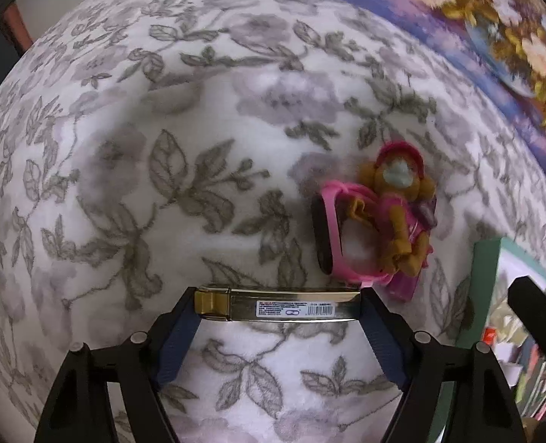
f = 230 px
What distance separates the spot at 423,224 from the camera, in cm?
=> In this image, the depth of the spot at 423,224 is roughly 11.1 cm.
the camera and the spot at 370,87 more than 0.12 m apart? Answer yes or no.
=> yes
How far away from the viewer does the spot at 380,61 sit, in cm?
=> The range from the camera to the spot at 380,61 is 17.8 cm.
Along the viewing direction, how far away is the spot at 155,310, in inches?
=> The z-distance from the camera to the spot at 155,310 is 4.6 in.
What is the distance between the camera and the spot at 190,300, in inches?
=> The z-distance from the camera to the spot at 190,300 is 3.9 in.
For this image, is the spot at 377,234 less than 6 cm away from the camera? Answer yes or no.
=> no
